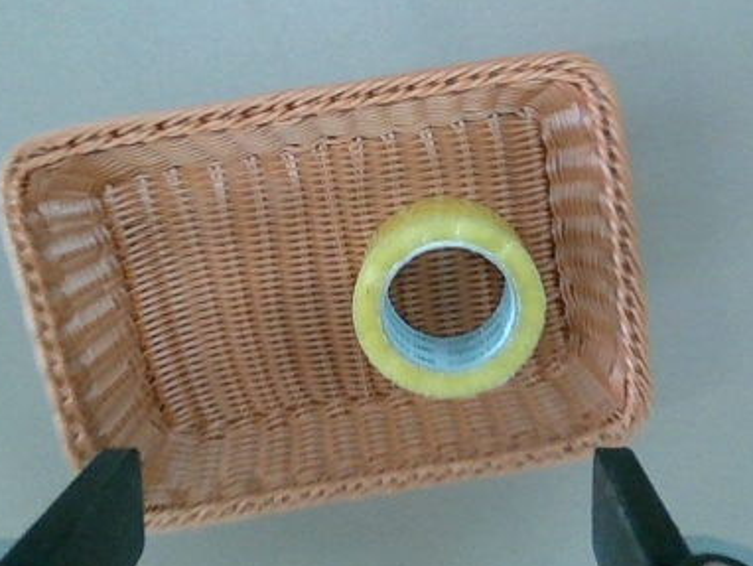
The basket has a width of 24 centimeters.
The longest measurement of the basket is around 34 centimeters.
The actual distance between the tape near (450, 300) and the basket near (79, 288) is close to 22 centimeters.
